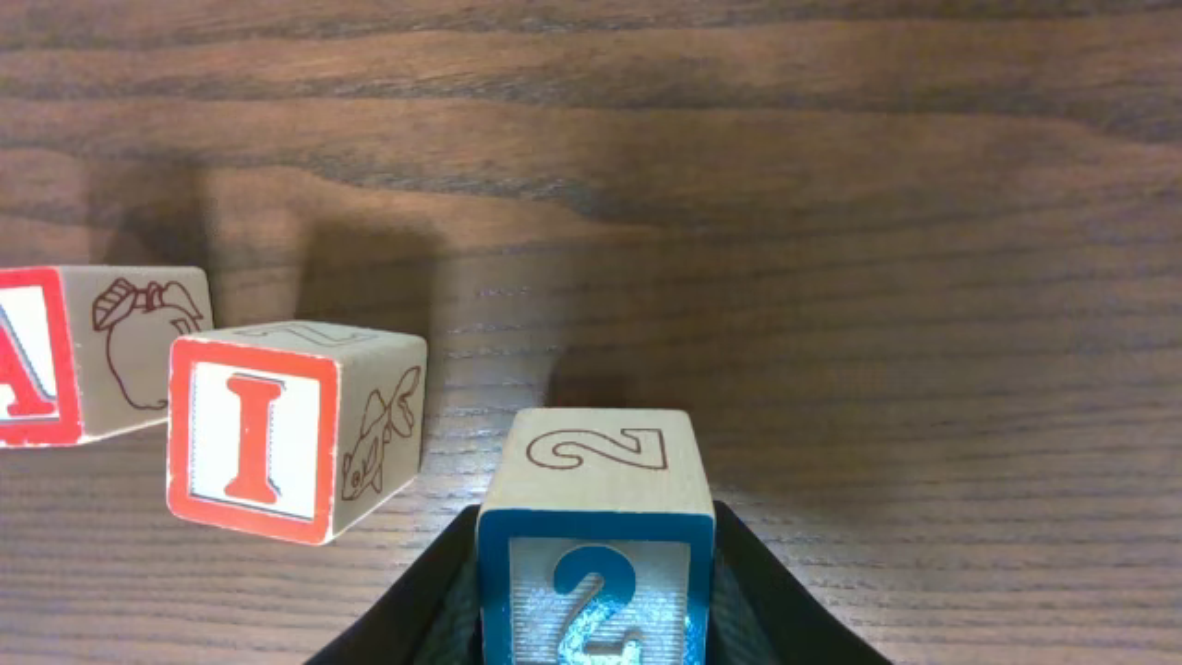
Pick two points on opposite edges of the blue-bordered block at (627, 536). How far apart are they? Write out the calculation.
True size ~ 2.9 cm
Edges: (477, 536), (713, 536)
Size in pixels = 713 - 477 = 236 px
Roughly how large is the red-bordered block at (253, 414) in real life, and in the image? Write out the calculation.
True size ~ 2.9 cm
Edges: (249, 530), (256, 347)
Size in pixels = sqrt((256 - 249)**2 + (530 - 347)**2) = 183 px
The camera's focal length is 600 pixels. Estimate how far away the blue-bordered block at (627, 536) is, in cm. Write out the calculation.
Depth = focal length * true size / size in pixels = 600 * 2.9 / 236 = 7.4 cm
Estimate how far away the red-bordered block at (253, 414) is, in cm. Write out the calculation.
Depth = focal length * true size / size in pixels = 600 * 2.9 / 183 = 9.5 cm
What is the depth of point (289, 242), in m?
0.12
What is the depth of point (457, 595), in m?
0.07
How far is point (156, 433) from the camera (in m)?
0.13
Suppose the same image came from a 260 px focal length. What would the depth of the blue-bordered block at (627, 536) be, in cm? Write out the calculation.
Depth = focal length * true size / size in pixels = 260 * 2.9 / 236 = 3.2 cm
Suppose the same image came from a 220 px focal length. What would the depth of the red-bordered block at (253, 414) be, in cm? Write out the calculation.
Depth = focal length * true size / size in pixels = 220 * 2.9 / 183 = 3.5 cm
